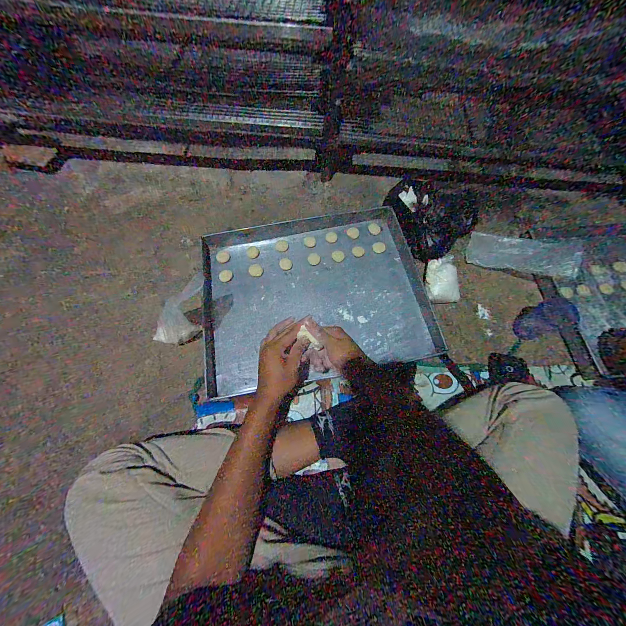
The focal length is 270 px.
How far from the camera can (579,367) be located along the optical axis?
63.2cm

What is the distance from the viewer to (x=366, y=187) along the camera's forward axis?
2.674 feet

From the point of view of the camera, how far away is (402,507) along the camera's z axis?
44.5 centimetres

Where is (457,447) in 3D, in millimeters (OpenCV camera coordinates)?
(237, 221, 450)

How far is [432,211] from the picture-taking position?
732 millimetres

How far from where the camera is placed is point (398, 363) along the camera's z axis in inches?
24.52

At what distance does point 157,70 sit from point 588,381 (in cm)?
125.4

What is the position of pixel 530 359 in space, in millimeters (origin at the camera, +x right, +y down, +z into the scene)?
(511, 110, 646)

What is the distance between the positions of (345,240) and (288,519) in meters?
0.625

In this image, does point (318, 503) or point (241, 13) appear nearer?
point (318, 503)

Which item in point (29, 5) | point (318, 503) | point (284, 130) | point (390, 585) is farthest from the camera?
point (284, 130)

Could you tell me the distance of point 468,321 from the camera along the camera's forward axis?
2.242ft

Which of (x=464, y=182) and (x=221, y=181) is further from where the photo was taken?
(x=221, y=181)

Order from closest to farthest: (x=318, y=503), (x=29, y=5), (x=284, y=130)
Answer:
(x=318, y=503) < (x=29, y=5) < (x=284, y=130)

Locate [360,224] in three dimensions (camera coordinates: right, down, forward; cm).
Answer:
(13.2, -24.8, 76.6)

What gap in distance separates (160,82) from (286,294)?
61.8cm

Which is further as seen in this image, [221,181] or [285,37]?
[221,181]

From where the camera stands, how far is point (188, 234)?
771mm

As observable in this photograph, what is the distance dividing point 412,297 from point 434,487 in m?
0.400

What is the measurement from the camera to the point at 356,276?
71.6 centimetres

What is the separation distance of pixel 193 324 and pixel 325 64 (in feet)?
2.376

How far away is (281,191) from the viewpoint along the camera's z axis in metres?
0.832

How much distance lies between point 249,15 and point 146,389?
0.883 m
